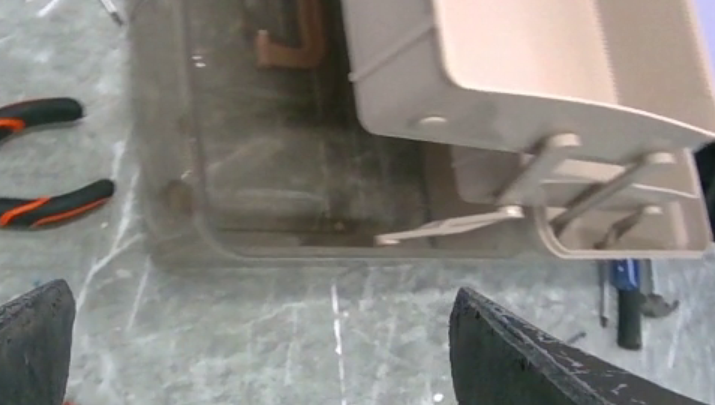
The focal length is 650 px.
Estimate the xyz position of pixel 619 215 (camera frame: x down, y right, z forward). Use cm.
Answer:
(0.9, 17.1, 44.7)

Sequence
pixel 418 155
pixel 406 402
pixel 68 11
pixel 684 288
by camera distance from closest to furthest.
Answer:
pixel 68 11 < pixel 406 402 < pixel 418 155 < pixel 684 288

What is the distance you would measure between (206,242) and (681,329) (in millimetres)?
544

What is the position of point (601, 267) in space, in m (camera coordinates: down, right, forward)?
(0.063, 0.230, 0.642)

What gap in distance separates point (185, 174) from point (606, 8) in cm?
24.5

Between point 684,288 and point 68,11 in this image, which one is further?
point 684,288

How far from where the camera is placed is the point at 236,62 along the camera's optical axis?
433mm

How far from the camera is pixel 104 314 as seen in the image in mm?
334

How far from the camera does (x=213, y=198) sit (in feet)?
1.295

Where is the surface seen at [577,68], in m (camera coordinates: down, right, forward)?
(-0.062, 0.101, 0.315)

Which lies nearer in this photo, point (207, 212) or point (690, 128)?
point (690, 128)

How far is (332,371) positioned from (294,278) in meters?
0.065

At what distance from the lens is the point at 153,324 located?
35.0cm

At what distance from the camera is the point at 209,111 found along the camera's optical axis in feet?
1.342

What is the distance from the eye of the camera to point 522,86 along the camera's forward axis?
0.282 metres

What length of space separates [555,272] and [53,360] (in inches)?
20.64

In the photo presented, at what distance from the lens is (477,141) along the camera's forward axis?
0.243 meters

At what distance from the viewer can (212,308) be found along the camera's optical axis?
0.375 m

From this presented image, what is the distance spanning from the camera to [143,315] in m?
0.348

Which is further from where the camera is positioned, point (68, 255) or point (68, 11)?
point (68, 11)

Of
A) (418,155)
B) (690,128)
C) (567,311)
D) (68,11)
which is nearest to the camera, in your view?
(690,128)

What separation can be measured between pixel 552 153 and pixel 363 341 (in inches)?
8.68

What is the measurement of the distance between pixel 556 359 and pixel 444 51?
0.366 feet
